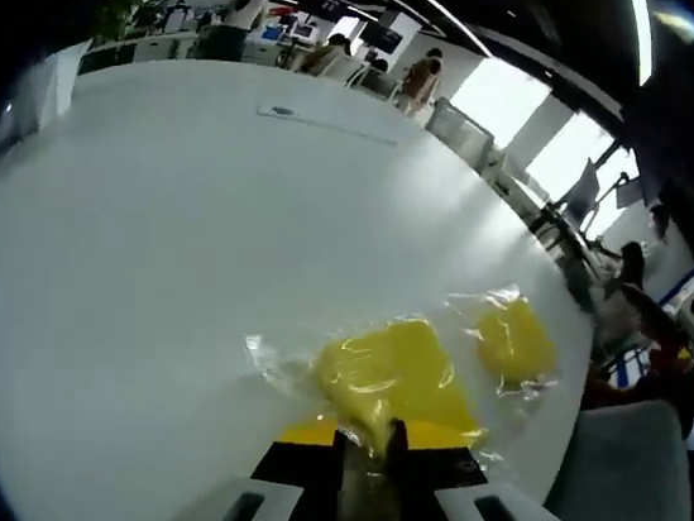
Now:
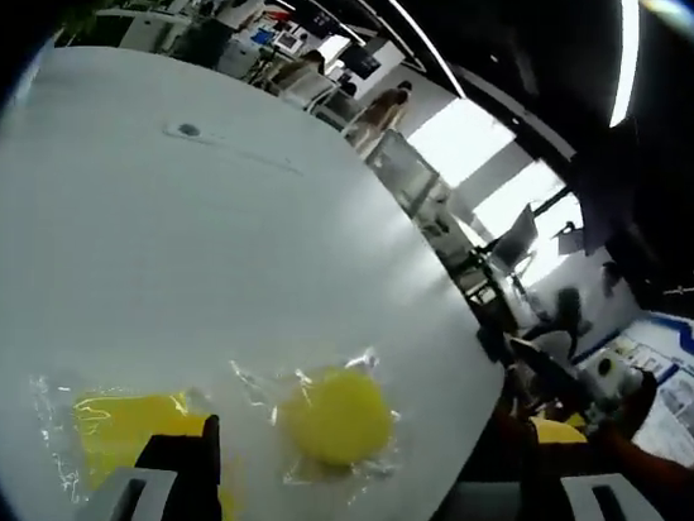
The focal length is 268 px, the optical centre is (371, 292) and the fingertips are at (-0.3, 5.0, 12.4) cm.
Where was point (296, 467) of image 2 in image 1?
[502, 381]
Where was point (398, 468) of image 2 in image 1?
[555, 384]
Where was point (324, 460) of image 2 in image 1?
[512, 376]
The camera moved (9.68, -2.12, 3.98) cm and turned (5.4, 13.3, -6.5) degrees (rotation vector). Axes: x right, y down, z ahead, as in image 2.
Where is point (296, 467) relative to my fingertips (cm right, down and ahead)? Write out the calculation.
In image 1: (502, 381)
Lens distortion: too large to triangulate
Depth ≈ 15.8 cm
Right of the camera ≈ -5.4 cm
Down from the camera ≈ 12.6 cm
From the fingertips = (right, down, depth) − fingertips = (-5.4, 12.6, 15.8) − (-0.3, 5.0, 12.4) = (-5.1, 7.6, 3.4) cm
If I closed now, would that point be between the fingertips? no
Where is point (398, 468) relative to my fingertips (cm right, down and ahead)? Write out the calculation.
In image 1: (555, 384)
Lens distortion: too large to triangulate
Depth ≈ 22.1 cm
Right of the camera ≈ 2.7 cm
Down from the camera ≈ 17.3 cm
From the fingertips = (right, down, depth) − fingertips = (2.7, 17.3, 22.1) − (-0.3, 5.0, 12.4) = (3.0, 12.3, 9.7) cm
If I closed now, would that point be between the fingertips? no
